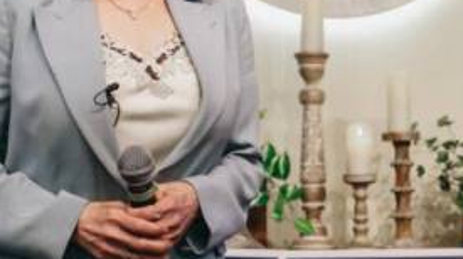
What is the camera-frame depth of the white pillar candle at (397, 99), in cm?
275.4
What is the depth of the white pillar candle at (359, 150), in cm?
272.3
